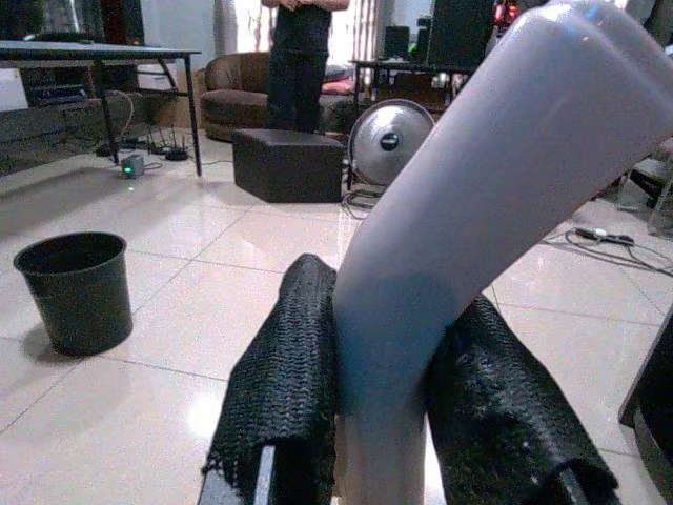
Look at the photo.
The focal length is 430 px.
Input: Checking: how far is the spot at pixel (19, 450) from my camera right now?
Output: 79.3 cm from the camera.
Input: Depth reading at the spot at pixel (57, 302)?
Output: About 93.8 cm from the camera.
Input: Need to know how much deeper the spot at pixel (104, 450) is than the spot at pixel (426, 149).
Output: Around 73.1 cm deeper.
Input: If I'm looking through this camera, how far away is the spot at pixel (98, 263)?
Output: Somewhere near 111.8 cm.
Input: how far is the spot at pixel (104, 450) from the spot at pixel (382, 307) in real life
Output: I get 93.0 cm.
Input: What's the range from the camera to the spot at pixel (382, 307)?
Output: I'd say 6.8 cm.
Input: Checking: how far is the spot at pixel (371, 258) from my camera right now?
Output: Estimated at 7.0 cm.
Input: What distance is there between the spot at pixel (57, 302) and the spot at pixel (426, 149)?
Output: I'd say 108.0 cm.
